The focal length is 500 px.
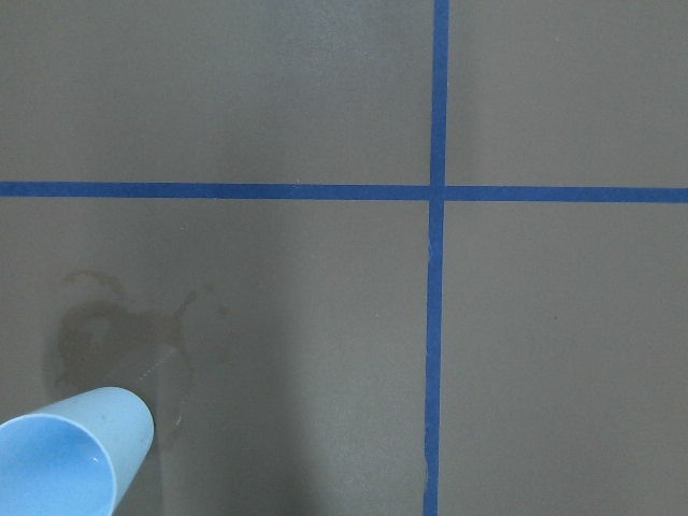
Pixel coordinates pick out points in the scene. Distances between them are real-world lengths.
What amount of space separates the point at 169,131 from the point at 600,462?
1.211 ft

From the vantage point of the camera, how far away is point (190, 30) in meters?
0.322

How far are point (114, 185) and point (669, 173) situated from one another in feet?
1.214

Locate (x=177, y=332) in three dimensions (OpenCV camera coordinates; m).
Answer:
(-0.111, 0.051, 0.332)

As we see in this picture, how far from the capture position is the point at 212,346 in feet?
1.092

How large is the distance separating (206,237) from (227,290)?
38mm

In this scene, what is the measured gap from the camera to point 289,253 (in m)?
0.331

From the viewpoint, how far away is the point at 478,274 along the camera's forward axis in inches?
13.14

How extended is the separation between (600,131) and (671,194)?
0.212 feet

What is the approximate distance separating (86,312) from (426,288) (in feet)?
0.746

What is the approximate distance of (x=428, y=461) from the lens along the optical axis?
0.340 meters

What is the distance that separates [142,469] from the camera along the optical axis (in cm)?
33.6

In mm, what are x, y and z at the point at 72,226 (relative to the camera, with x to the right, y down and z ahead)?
(-179, -20, 327)

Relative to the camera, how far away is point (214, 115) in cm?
32.5

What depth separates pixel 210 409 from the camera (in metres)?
0.335

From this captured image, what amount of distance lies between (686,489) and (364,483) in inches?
8.89

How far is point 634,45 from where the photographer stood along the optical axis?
32.7 centimetres

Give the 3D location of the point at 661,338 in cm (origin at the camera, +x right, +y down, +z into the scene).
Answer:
(21.7, 5.6, 33.8)
